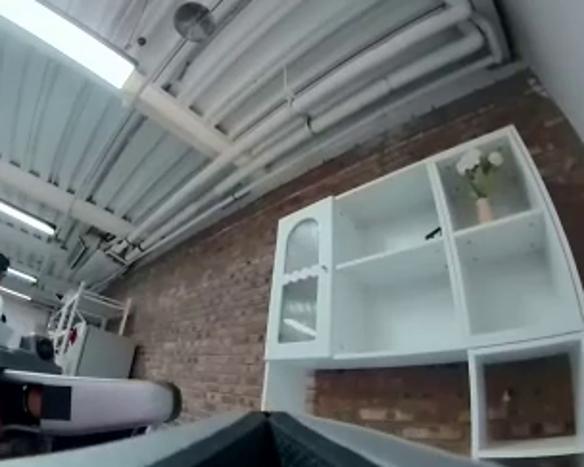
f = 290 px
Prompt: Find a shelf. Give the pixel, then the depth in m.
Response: (440,283), 1.01 metres

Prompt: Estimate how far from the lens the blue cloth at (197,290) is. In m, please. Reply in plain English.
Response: I can't see the blue cloth here.

